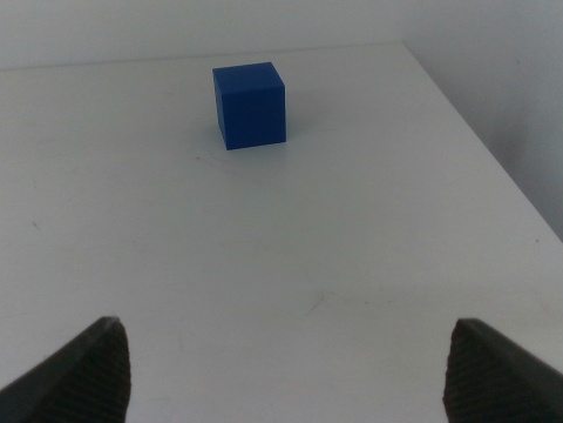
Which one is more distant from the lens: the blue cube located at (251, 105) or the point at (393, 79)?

the point at (393, 79)

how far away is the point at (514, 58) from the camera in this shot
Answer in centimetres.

Close to 65.3 centimetres.

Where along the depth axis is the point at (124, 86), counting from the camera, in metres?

About 0.557 metres from the camera.

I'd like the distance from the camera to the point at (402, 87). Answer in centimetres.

Its depth is about 53.7 centimetres.

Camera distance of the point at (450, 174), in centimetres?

Looks like 40.7 centimetres.

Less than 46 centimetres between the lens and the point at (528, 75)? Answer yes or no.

no

